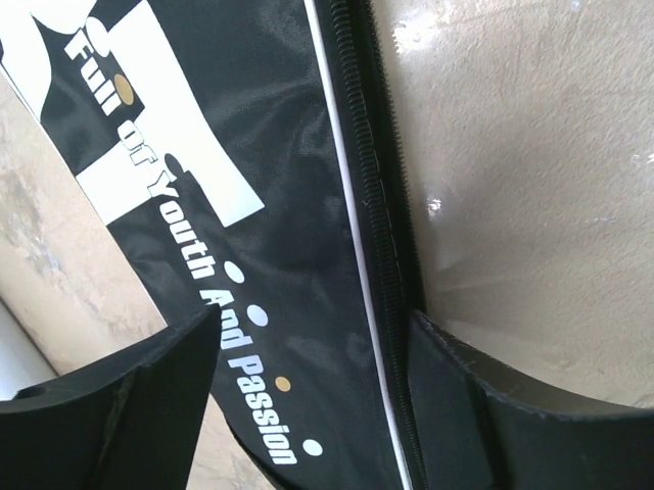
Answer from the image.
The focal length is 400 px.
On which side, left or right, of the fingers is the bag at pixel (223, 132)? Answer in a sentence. Measured against the claw, the bag at pixel (223, 132) lies left.
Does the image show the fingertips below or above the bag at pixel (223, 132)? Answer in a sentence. The fingertips appear below the bag at pixel (223, 132) in the image.
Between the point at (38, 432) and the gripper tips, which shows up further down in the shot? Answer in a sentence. The point at (38, 432) is further down in the shot.
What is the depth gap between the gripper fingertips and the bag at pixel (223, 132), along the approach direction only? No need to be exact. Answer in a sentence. Only counting the approach direction, the bag at pixel (223, 132) is forward of the fingertip plane by 4 cm.
